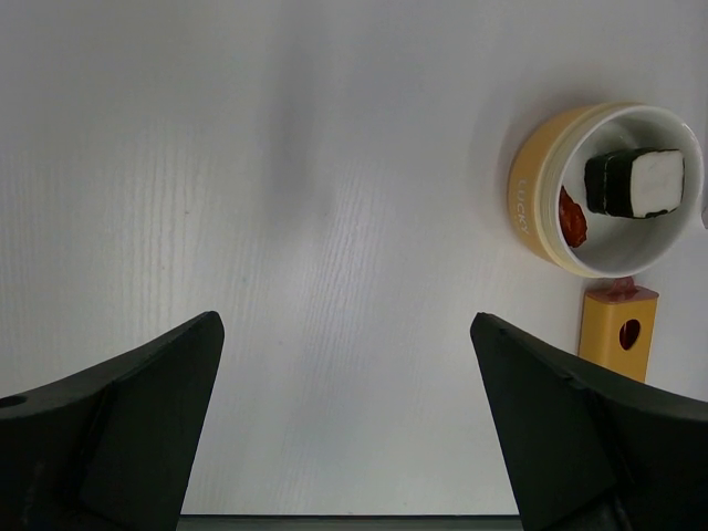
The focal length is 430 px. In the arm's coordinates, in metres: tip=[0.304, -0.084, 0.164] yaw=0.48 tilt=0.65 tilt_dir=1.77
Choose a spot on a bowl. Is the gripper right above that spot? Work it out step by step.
Bowl: pixel (623, 246)
Spot straight below the gripper: (306, 243)
Error right in the picture ≈ 0.226 m
Error up in the picture ≈ -0.001 m
Picture right, in the arm's axes = (cos(yaw), sin(yaw)) = (cos(0.48), sin(0.48)) = (0.887, 0.462)
Picture up, in the arm's axes = (-sin(yaw), cos(yaw)) = (-0.462, 0.887)
Move = error right · picture right + error up · picture up = 0.226 · (0.887, 0.462) + (-0.001) · (-0.462, 0.887) = (0.201, 0.104) m
Target = tip + move = (0.304, -0.084) + (0.201, 0.104) = (0.505, 0.020) m
Distance to move = √(0.201² + 0.104²) = 0.226 m
Lined up (within 0.02 m)? 0.226 ≥ 0.02, so no
